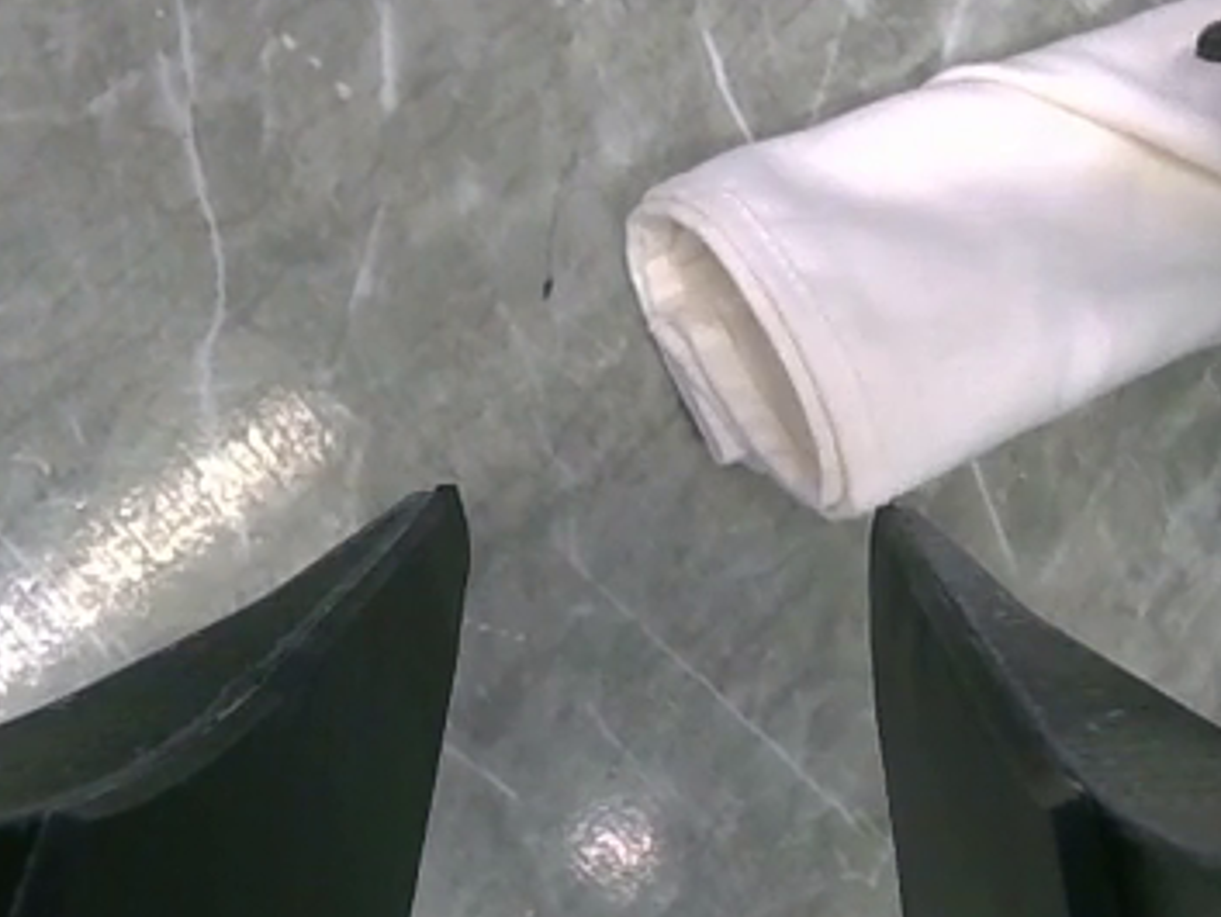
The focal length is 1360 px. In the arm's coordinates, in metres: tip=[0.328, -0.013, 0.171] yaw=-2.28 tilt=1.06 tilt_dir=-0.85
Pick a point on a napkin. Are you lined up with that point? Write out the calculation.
Napkin: pixel (1001, 247)
Going straight down, the gripper lands at: (525, 562)
Gap right in the image: about 0.100 m
Gap up in the image: about 0.070 m
Image right, in the arm's axes = (cos(yaw), sin(yaw)) = (cos(-2.28), sin(-2.28)) = (-0.651, -0.759)
Image up, in the arm's axes = (-sin(yaw), cos(yaw)) = (0.759, -0.651)
Move = gap right * image right + gap up * image up = 0.100 * (-0.651, -0.759) + 0.070 * (0.759, -0.651) = (-0.012, -0.121) m
Target = tip + move = (0.328, -0.013) + (-0.012, -0.121) = (0.316, -0.134) m
Length of the move = sqrt((-0.012)^2 + (-0.121)^2) = 0.122 m
Lined up (within 0.02 m)? 0.122 >= 0.02, so no
